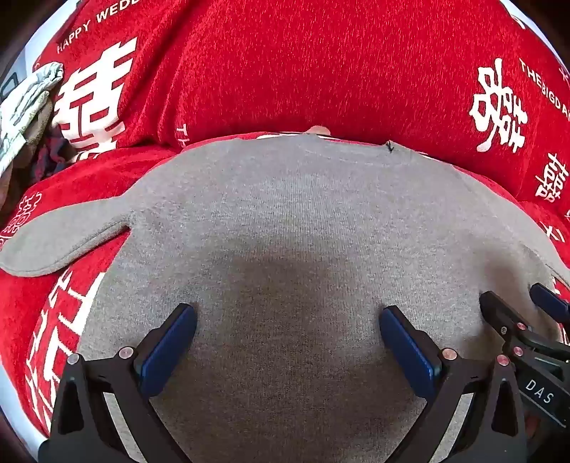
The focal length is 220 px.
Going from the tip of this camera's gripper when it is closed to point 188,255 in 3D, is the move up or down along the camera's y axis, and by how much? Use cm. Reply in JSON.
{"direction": "up", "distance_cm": 2.7}

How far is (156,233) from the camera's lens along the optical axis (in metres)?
0.14

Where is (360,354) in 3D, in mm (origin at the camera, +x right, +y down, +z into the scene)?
(36, 55, 94)

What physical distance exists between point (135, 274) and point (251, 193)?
0.365ft

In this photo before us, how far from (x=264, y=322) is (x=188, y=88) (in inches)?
14.68

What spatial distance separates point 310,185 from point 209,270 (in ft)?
0.38

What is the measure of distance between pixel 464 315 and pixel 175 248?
198 mm

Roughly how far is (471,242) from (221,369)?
21.1cm

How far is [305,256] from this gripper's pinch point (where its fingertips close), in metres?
0.03

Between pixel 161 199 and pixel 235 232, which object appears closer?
pixel 235 232

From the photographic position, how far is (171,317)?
0.290 feet

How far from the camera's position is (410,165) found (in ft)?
0.79

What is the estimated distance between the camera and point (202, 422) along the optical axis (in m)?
0.07

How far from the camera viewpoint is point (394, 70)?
0.692 ft

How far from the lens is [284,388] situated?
3.32 inches

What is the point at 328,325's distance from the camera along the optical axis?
0.10 m

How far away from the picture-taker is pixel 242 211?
0.537 ft

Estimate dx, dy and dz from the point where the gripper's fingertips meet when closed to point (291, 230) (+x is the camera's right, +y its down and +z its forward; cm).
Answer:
(0.3, -4.4, 2.0)

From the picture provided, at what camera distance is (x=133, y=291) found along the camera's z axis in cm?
11.2

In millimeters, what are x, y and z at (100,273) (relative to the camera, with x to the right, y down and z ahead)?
(-151, 25, 129)

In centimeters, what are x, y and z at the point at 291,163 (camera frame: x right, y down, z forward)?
(0.5, -8.5, 22.4)

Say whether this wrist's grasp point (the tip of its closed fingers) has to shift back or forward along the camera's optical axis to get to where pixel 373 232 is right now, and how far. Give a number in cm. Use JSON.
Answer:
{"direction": "forward", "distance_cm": 2.1}

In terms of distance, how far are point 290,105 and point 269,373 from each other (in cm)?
32.8

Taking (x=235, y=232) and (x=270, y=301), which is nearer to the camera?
(x=270, y=301)

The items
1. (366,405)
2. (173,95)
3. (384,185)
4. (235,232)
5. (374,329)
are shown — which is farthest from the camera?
(173,95)

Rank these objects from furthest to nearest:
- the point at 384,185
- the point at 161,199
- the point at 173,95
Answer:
the point at 173,95 > the point at 384,185 > the point at 161,199

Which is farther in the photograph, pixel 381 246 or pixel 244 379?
pixel 381 246
